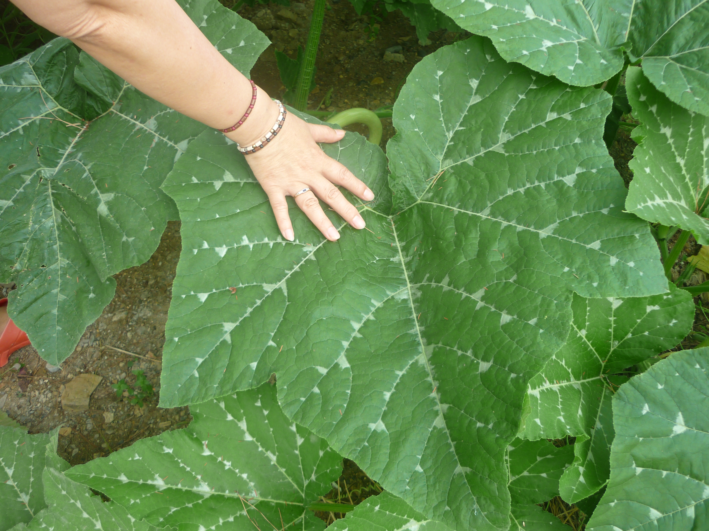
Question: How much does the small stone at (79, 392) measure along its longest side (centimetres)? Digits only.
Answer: 7

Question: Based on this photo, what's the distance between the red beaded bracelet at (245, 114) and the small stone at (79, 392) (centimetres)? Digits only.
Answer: 56

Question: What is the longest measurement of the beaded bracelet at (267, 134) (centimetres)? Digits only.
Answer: 6

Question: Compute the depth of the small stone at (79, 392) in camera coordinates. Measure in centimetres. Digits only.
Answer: 88

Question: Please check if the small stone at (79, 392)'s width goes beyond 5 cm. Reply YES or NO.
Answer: NO

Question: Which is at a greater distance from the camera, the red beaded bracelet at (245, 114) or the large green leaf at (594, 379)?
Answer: large green leaf

